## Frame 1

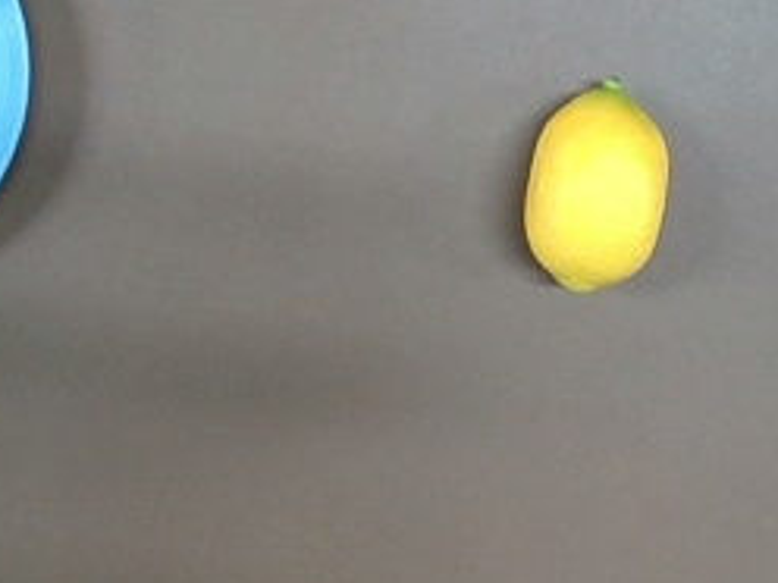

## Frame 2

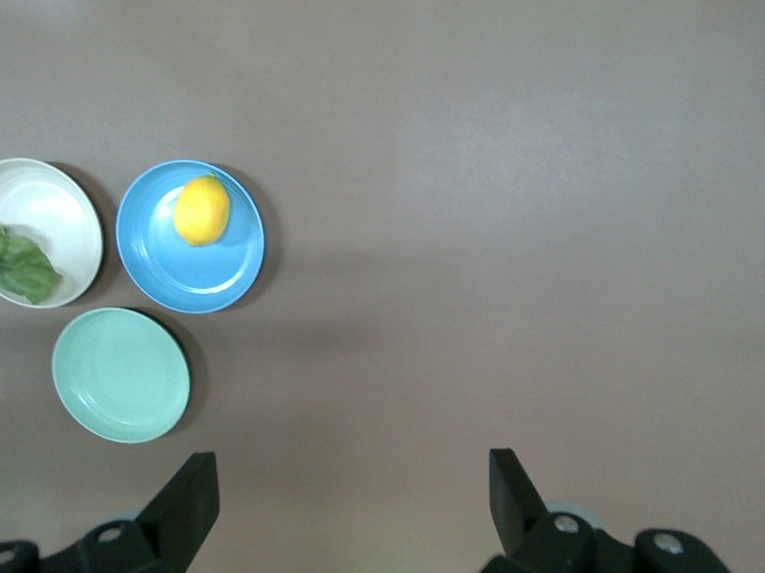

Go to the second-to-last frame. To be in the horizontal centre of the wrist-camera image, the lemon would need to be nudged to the left.
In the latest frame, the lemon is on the left.
